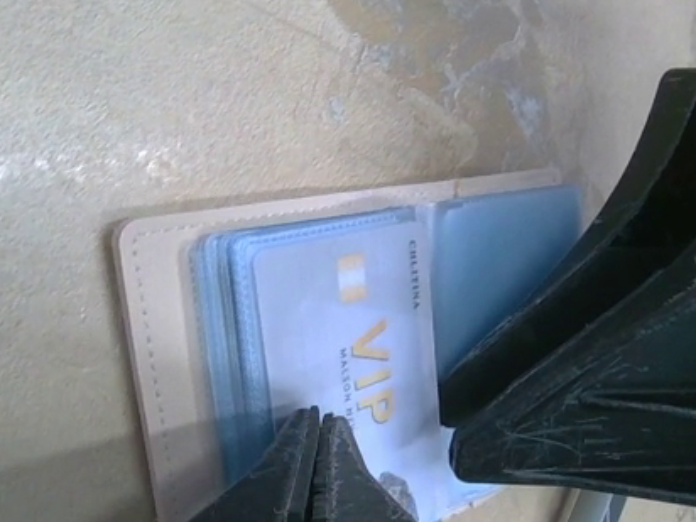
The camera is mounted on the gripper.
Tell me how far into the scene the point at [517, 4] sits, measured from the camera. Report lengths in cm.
22 cm
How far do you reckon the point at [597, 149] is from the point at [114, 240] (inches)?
8 in
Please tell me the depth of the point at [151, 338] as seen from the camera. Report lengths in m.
0.14 m
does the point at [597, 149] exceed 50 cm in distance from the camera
no
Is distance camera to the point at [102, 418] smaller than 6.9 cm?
no
